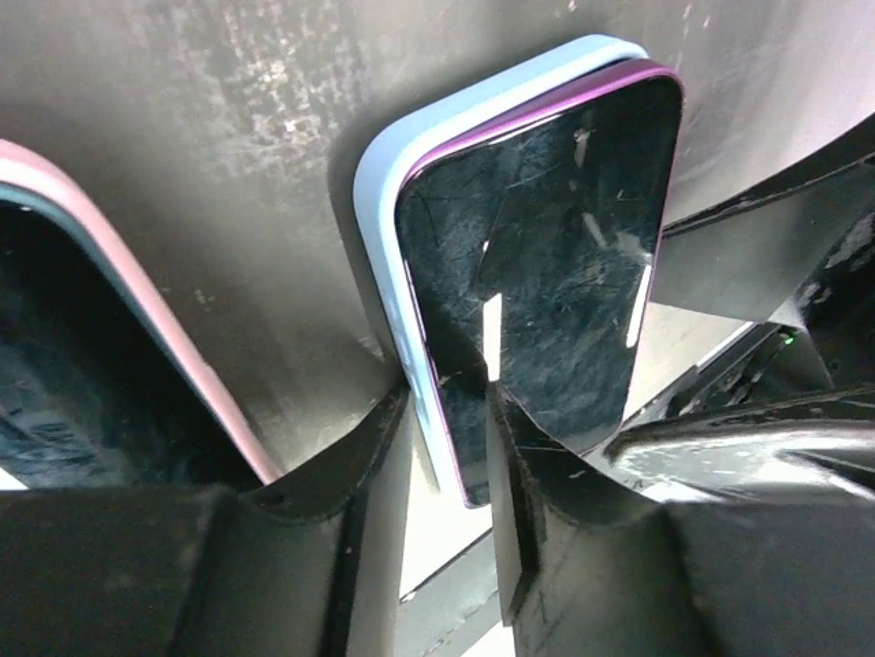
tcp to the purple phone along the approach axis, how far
11 millimeters.
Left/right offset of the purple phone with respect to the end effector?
17 millimeters right.
